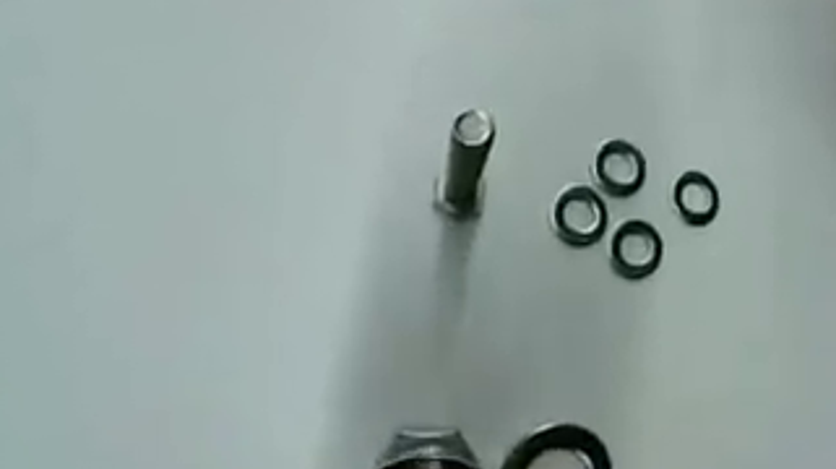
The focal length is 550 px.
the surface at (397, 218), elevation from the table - 0.0 cm
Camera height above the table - 17.1 cm
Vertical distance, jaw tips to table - 4.1 cm
